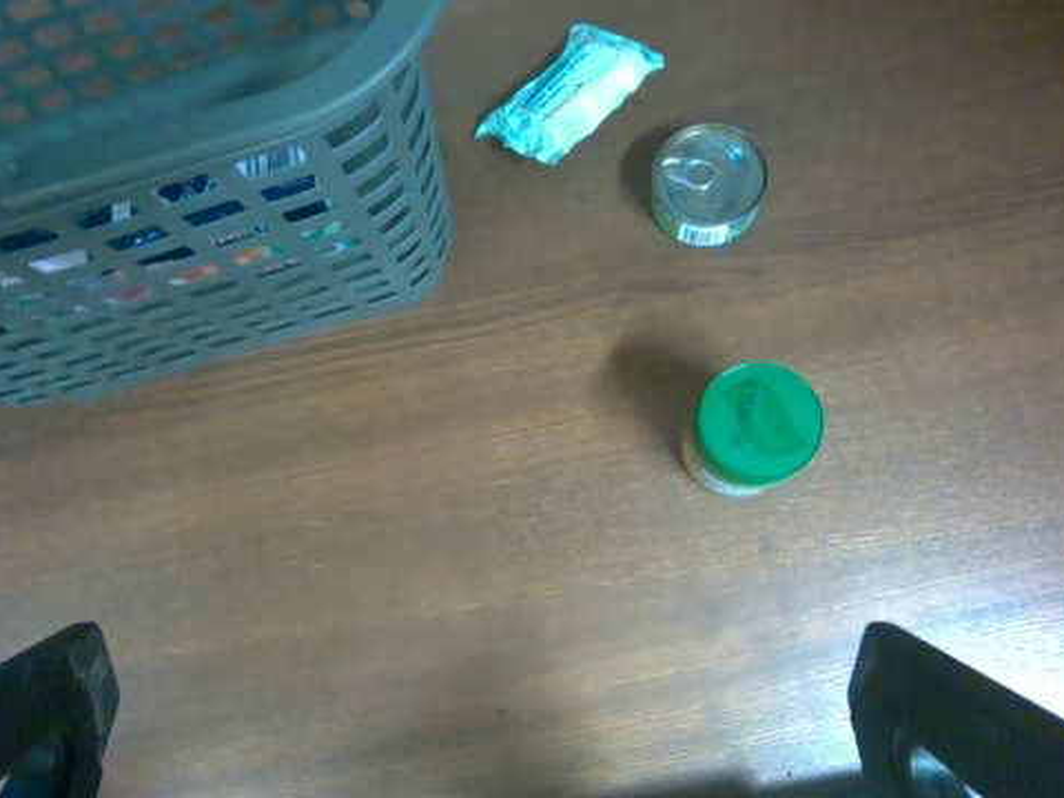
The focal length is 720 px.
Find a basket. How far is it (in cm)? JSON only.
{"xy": [116, 189], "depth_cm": 24.6}
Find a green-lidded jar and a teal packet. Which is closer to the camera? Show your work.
Green-lidded jar: pixel (754, 431), depth: about 38.4 cm
Teal packet: pixel (564, 103), depth: about 49.9 cm
Compare the depths: 38.4 < 49.9
Closer: green-lidded jar
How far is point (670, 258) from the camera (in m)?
0.501
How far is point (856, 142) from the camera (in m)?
0.503
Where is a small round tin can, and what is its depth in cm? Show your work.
Pixel: (710, 167)
Edges: (709, 125), (709, 244)
Span in the image = 244 - 125 = 119 px
Actual span: about 8.0 cm
Distance = focal length * actual span / span in the image = 720 * 8.0 / 119 = 48.4 cm
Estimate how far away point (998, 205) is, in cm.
48.0
